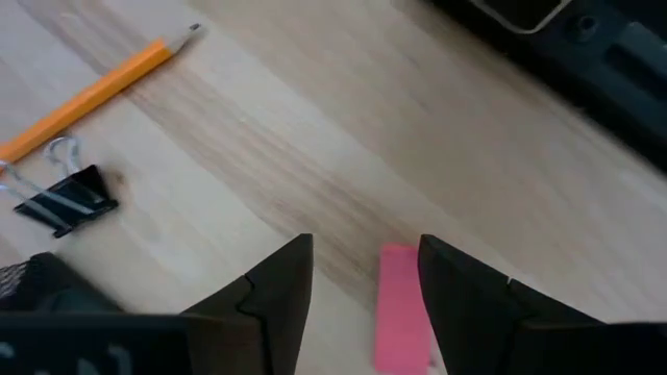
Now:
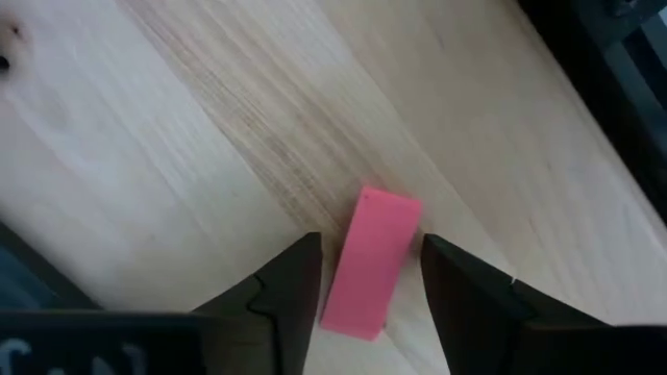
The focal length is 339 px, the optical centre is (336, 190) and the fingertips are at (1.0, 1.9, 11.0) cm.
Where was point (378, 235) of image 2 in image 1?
[405, 284]
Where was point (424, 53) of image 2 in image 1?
[413, 121]
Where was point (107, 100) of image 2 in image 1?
[181, 212]
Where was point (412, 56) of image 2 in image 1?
[403, 126]
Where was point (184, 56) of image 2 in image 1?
[225, 167]
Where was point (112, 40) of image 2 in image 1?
[175, 169]
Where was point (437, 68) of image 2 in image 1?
[428, 130]
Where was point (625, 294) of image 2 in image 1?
out of view
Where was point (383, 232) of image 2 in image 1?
[408, 281]
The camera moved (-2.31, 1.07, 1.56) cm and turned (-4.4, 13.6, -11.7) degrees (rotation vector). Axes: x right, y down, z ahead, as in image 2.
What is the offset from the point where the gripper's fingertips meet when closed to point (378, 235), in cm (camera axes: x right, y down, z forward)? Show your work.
Match in image 1: (405, 284)
Lens distortion: small
Without the rotation = (405, 284) rotated by (4.4, -13.6, 11.7) degrees = (306, 259)
Disparity in x = 306 - 378 = -72 px
Pixels from centre = 306 - 336 = -30 px
Depth = (focal length · move right - pixels from centre · move ahead) / disparity = (339 · (-2.31) - (-30) · 1.56) / (-72) = (-783.09 - (-46.8)) / (-72) = -736.29 / (-72) = 10.2 cm
Right of the camera = (x - centre x) · depth / focal length = (378 - 336) · 10.2 / 339 = 1.3 cm
Down from the camera = (y - centre y) · depth / focal length = (235 - 190) · 10.2 / 339 = 1.4 cm
From the fingertips = (right, down, depth) - fingertips = (1.3, 1.4, 10.2) - (1.0, 1.9, 11.0) = (0.3, -0.5, -0.8) cm
Between the fingers? yes
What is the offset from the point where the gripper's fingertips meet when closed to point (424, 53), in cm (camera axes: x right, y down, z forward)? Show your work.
Match in image 1: (413, 121)
Lens distortion: small
Without the rotation = (413, 121) rotated by (4.4, -13.6, 11.7) degrees = (347, 105)
Disparity in x = 347 - 424 = -77 px
Pixels from centre = 347 - 336 = 11 px
Depth = (focal length · move right - pixels from centre · move ahead) / disparity = (339 · (-2.31) - 11 · 1.56) / (-77) = (-783.09 - 17.16) / (-77) = -800.25 / (-77) = 10.4 cm
Right of the camera = (x - centre x) · depth / focal length = (424 - 336) · 10.4 / 339 = 2.7 cm
Down from the camera = (y - centre y) · depth / focal length = (53 - 190) · 10.4 / 339 = -4.2 cm
From the fingertips = (right, down, depth) - fingertips = (2.7, -4.2, 10.4) - (1.0, 1.9, 11.0) = (1.7, -6.1, -0.6) cm
Between the fingers? no
